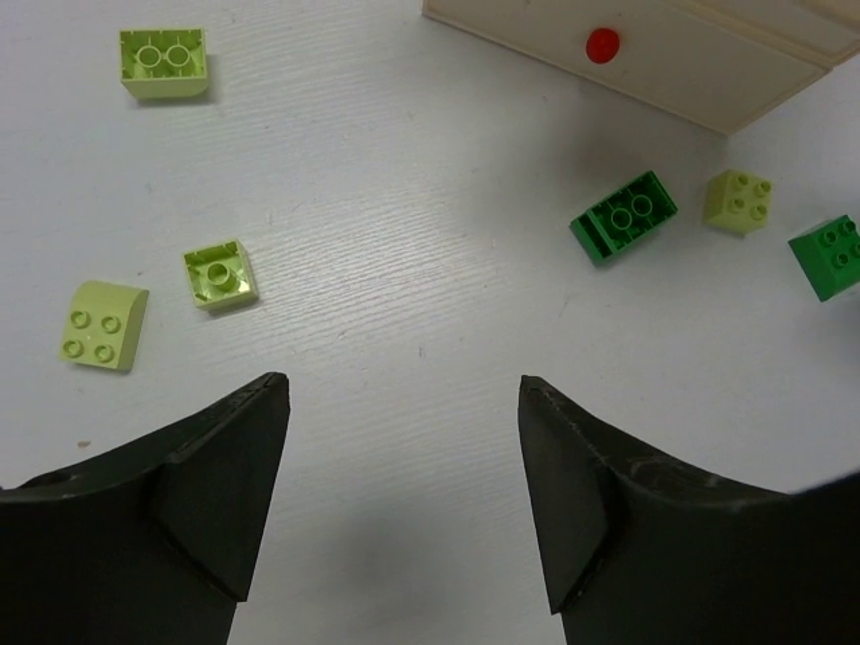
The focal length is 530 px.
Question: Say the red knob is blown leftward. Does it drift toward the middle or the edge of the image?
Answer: the middle

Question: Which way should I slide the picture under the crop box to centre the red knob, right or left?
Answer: left

